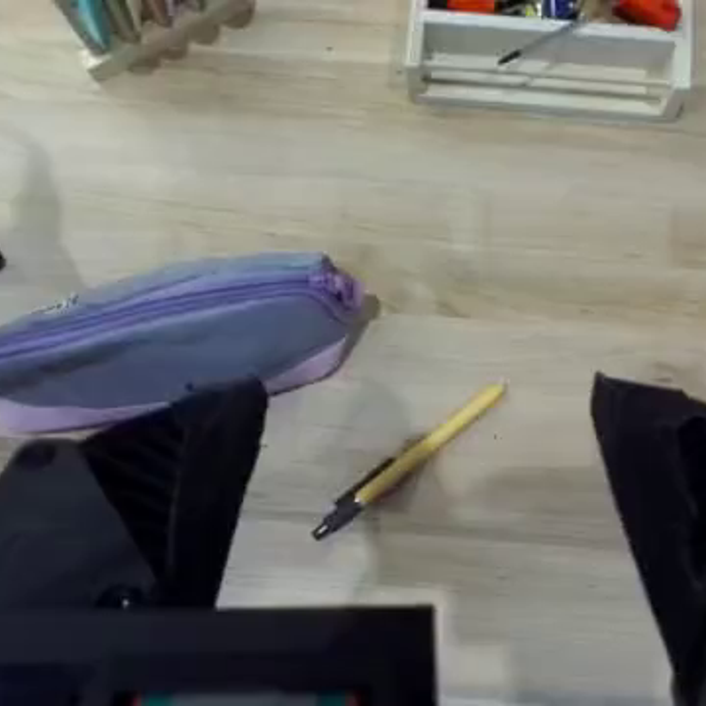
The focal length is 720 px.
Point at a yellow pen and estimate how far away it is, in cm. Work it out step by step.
Position in the image: (397, 469)
Opposite edges: (312, 535), (502, 384)
Apparent size = sqrt((502 - 312)**2 + (535 - 384)**2) = 243 px
Physical size ~ 14.7 cm
Depth = focal length * physical size / apparent size = 720 * 14.7 / 243 = 43.6 cm
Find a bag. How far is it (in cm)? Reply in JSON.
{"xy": [212, 322], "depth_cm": 37.4}
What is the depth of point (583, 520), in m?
0.432
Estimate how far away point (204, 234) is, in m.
0.481
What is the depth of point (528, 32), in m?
0.469
